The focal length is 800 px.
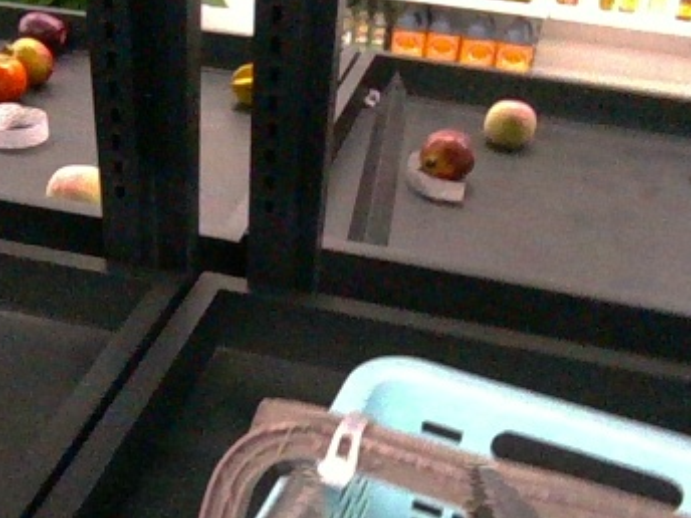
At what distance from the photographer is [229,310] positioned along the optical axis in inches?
31.22

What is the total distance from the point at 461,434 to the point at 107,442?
26.9cm

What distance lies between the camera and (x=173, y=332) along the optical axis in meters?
0.72

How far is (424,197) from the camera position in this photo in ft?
3.86

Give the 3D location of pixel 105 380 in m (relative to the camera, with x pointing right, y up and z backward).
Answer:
(-0.199, -0.101, -0.649)

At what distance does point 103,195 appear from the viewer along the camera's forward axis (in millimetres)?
774

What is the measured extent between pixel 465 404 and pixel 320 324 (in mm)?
327

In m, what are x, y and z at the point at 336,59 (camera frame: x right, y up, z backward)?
(-0.009, 0.174, -0.717)

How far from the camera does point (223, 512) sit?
0.28 metres

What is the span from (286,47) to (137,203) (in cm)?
20.9

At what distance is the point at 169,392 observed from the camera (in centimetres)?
68.2

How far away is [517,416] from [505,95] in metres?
1.18

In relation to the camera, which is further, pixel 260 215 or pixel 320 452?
pixel 260 215

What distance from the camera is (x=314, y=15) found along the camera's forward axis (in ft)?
2.24

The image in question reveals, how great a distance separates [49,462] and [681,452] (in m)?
0.42

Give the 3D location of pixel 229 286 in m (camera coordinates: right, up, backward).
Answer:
(-0.115, -0.028, -0.793)

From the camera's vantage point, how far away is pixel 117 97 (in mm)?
716

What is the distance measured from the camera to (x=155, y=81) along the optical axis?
0.73m

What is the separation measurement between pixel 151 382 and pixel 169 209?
0.21 metres
